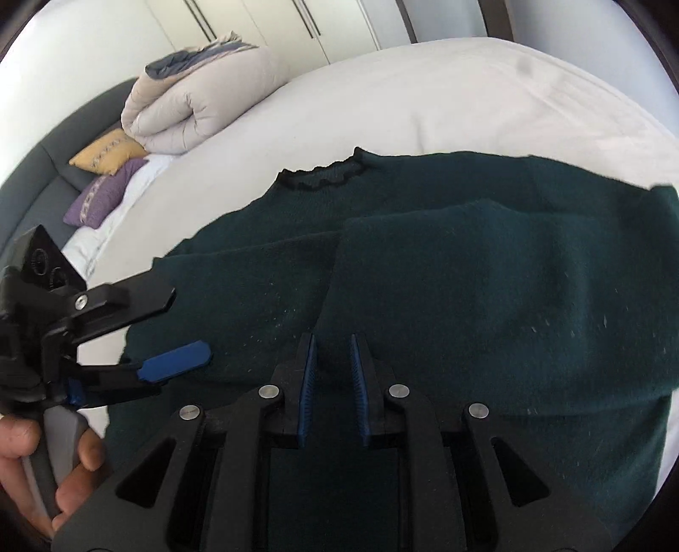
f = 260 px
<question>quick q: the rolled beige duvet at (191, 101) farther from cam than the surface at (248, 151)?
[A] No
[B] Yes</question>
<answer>[B] Yes</answer>
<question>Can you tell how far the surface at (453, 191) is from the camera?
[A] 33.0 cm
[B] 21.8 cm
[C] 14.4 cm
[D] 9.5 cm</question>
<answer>[B] 21.8 cm</answer>
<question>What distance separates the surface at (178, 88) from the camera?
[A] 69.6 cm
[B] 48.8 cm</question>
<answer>[A] 69.6 cm</answer>
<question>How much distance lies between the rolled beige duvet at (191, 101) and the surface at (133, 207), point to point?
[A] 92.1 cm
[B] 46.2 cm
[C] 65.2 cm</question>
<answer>[B] 46.2 cm</answer>
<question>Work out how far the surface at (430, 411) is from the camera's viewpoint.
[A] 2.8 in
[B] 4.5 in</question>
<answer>[A] 2.8 in</answer>
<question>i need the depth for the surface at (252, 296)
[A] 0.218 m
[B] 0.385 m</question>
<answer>[A] 0.218 m</answer>
